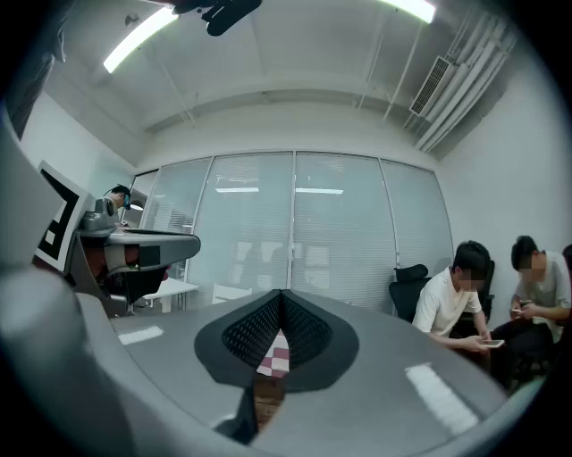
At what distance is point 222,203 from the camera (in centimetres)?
137.3

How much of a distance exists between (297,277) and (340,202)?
2.724 ft

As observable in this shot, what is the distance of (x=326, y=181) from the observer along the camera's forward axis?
52.87 inches

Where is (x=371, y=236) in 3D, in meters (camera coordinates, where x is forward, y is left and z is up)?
(1.164, -0.830, -0.101)

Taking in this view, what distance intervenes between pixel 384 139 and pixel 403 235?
134.8 centimetres

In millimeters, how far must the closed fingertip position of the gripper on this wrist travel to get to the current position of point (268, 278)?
1132

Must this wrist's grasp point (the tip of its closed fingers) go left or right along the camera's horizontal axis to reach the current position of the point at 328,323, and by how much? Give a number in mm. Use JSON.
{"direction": "right", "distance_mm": 29}

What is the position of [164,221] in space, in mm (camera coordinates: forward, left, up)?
(1392, 1532, 59)

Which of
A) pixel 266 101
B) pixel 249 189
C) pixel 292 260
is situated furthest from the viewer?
pixel 266 101

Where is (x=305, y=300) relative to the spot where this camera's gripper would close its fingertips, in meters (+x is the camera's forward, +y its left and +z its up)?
(-0.021, -0.021, 0.002)

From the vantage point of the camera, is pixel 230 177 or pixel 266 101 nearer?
pixel 230 177

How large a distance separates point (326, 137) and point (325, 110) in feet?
2.130

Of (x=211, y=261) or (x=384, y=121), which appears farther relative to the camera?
(x=384, y=121)

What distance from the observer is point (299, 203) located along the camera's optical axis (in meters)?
1.303

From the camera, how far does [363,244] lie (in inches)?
45.53

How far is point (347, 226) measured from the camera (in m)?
1.212

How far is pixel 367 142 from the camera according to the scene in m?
1.437

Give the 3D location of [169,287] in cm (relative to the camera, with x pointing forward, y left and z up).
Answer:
(91.2, 100.3, -53.8)

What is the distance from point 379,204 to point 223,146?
201.0 centimetres

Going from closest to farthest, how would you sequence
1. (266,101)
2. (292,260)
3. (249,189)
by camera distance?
1. (292,260)
2. (249,189)
3. (266,101)

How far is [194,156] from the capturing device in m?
1.586

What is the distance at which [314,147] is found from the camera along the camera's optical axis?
1.456 meters

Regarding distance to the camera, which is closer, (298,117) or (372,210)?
(372,210)

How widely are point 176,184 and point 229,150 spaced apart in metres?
0.855

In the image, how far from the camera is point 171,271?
4.048 ft

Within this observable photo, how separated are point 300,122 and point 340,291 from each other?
2076mm

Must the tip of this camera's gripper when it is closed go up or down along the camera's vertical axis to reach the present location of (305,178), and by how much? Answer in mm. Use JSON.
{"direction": "up", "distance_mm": 563}
